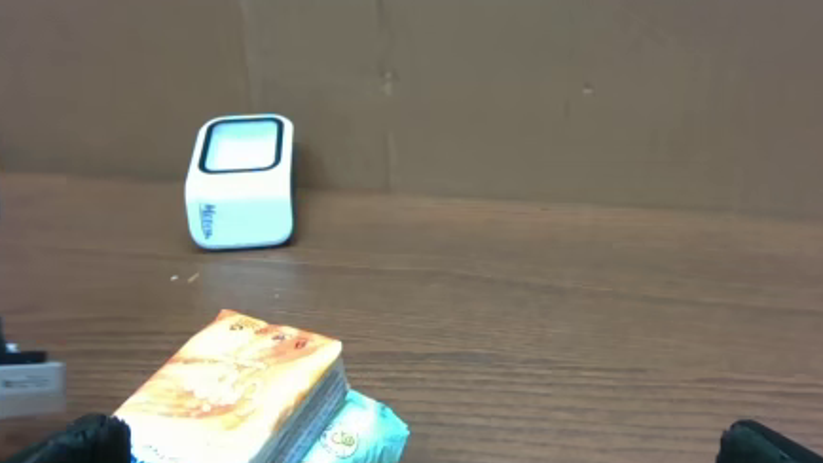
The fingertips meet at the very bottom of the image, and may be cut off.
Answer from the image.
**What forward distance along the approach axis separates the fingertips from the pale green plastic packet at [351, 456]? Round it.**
8 cm

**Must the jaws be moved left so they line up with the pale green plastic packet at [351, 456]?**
Yes

